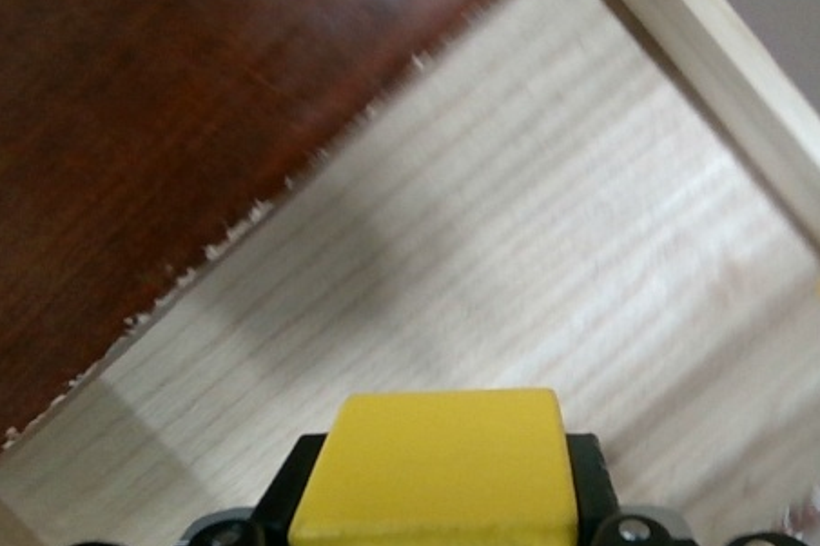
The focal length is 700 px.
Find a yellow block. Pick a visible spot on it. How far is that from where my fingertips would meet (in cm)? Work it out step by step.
Where the fingertips would meet: pixel (448, 467), depth ≈ 16.4 cm
Yellow block: pixel (436, 525), depth ≈ 11.8 cm
Forward = object depth - fingertip depth = 11.8 - 16.4 = -4.6 cm
Right of the fingertips ≈ 0.1 cm
Down from the fingertips ≈ -0.7 cm
Total distance = √(forward² + right² + down²) = √((-4.6)² + 0.1² + (-0.7)²) = 4.7 cm
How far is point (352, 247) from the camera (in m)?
0.260
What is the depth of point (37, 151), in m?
0.172
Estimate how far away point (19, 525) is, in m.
0.271
